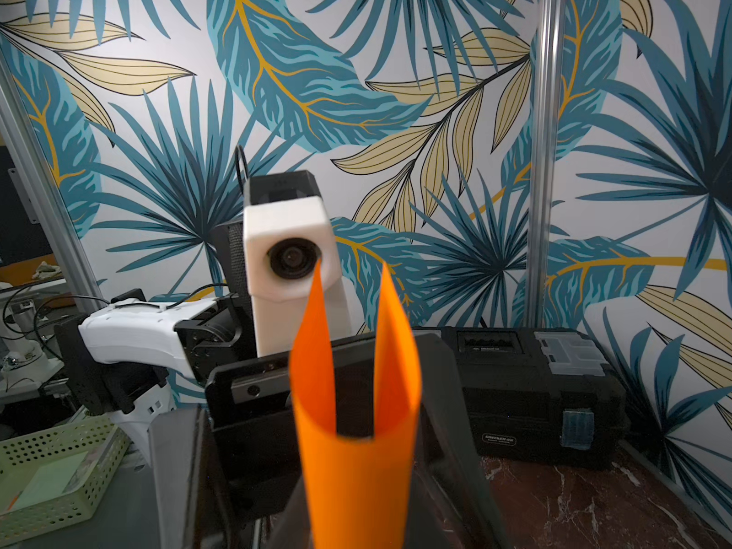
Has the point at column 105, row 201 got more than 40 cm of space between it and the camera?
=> Yes
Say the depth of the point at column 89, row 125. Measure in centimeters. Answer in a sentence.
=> Relative to the camera, the point at column 89, row 125 sits at a depth of 53.4 cm.
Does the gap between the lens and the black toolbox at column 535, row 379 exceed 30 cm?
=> Yes
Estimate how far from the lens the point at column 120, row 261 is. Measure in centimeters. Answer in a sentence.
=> Looking through the camera, the point at column 120, row 261 is about 62.1 cm away.
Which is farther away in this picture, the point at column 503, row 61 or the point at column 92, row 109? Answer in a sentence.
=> For the point at column 503, row 61 versus the point at column 92, row 109, the deeper object is the point at column 503, row 61.
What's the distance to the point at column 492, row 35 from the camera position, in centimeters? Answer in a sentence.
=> The distance between the lens and the point at column 492, row 35 is 62.0 cm.
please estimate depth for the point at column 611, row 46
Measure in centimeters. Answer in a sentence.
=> The point at column 611, row 46 lies at roughly 54.4 cm from the camera.
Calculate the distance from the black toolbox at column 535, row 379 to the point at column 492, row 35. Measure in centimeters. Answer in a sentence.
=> The real-world distance between the black toolbox at column 535, row 379 and the point at column 492, row 35 is approximately 62.6 cm.
